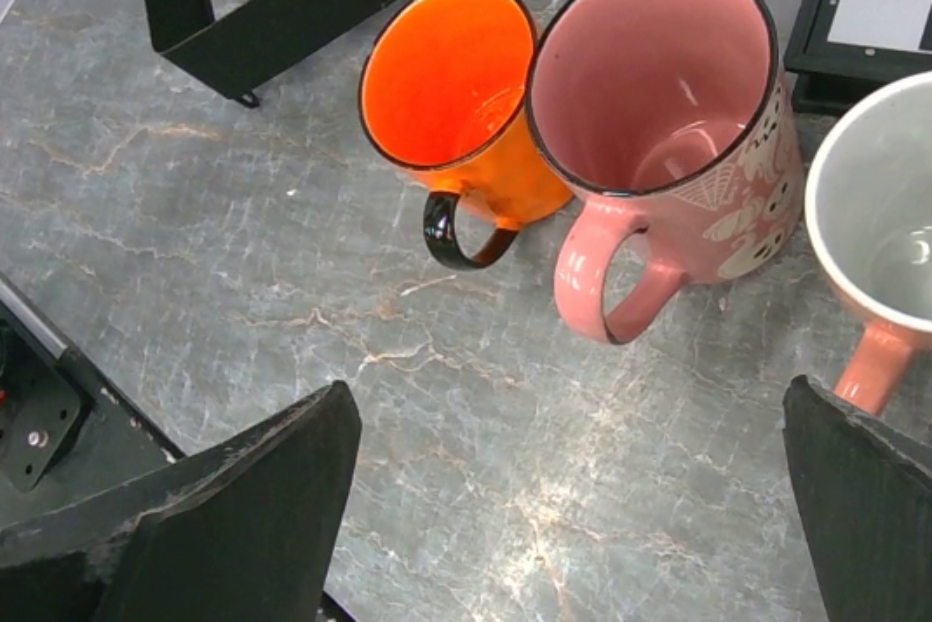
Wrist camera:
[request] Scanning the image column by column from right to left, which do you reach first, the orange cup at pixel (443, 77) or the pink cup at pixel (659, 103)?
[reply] The pink cup
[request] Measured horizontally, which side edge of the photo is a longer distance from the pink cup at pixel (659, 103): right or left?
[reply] Left
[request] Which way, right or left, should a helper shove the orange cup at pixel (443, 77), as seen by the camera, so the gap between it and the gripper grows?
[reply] Left
